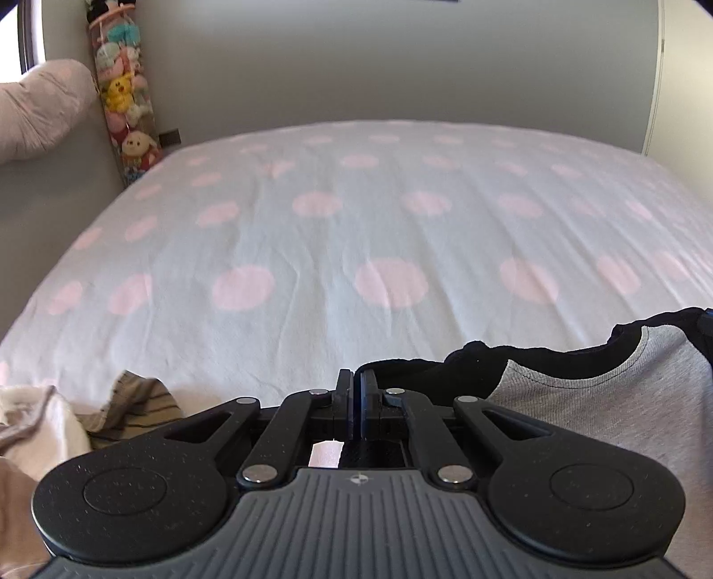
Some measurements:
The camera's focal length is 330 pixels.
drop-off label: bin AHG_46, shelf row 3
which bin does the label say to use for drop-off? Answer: bin AHG_46
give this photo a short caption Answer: gripper over clothes on a bed
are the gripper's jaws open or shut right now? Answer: they look closed, with the two tips meeting in the middle.
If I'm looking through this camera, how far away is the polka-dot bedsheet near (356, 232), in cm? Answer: 38.7 cm.
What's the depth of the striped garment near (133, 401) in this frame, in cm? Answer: 19.4 cm.
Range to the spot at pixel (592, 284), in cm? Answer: 31.5 cm.
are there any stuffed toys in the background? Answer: yes, there's a tall see-through holder full of them in the corner.
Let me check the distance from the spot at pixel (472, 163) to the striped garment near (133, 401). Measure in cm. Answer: 63.3 cm.
